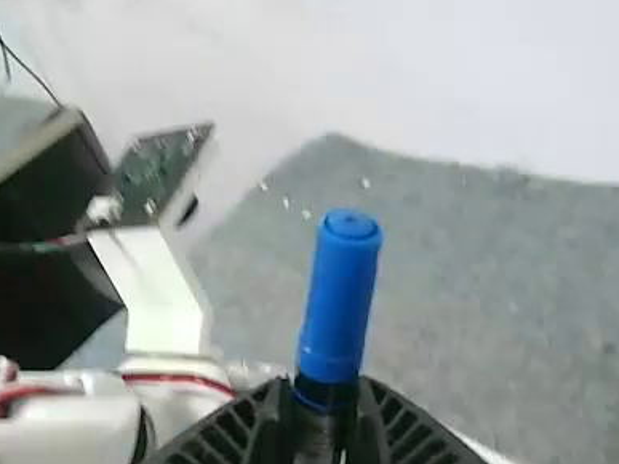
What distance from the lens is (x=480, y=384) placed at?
18.86 inches

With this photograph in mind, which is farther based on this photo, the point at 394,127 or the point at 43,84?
the point at 43,84

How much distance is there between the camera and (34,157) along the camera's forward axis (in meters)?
1.490

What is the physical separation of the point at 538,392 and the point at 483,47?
0.319 m

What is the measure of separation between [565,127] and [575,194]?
6.9 centimetres

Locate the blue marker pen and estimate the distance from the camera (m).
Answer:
[328,317], 0.119 m

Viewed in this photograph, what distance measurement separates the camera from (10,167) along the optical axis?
141.8 cm

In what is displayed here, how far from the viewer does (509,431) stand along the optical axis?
0.445 meters

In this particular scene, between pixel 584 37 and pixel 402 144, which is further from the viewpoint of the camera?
pixel 402 144

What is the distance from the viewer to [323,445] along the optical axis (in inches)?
5.01

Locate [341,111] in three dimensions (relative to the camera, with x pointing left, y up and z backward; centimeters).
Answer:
(-3.7, 14.0, -84.2)

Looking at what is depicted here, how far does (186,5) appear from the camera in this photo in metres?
0.938

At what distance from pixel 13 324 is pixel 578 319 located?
130.8 centimetres

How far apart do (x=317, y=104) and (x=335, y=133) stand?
40 mm

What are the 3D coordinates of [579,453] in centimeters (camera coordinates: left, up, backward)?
(-15.9, -13.1, -41.2)

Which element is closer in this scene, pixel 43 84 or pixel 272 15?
pixel 272 15

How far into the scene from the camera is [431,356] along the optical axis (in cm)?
51.6

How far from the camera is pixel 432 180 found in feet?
2.246
